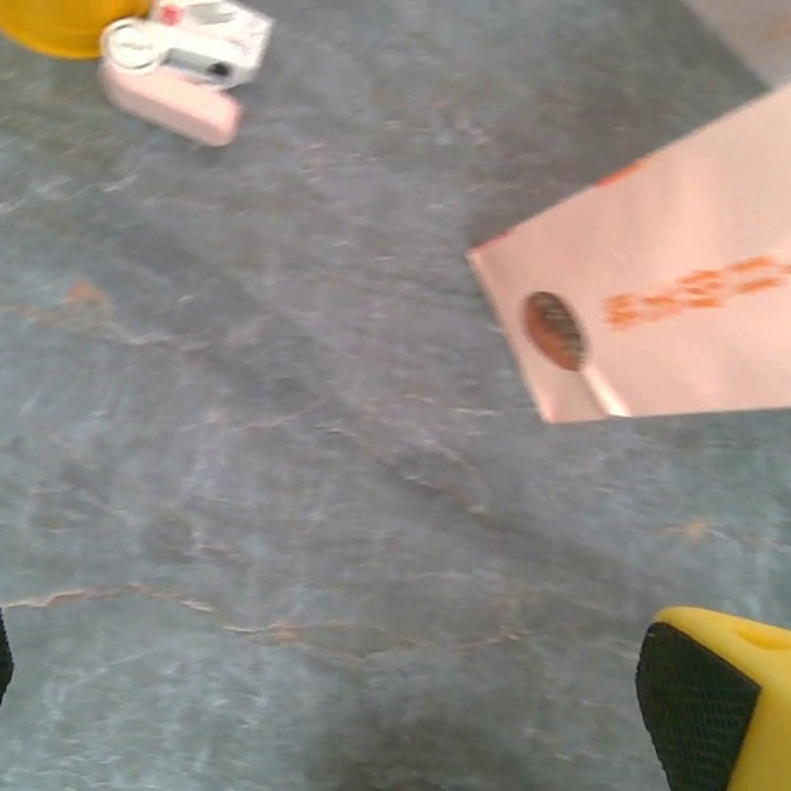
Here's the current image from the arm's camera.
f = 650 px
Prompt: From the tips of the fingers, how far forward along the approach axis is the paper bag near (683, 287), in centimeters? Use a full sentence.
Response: Along the tool axis, the paper bag near (683, 287) sits beyond the tool tip by 18.7 cm.

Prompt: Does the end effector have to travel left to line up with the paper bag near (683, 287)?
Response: no

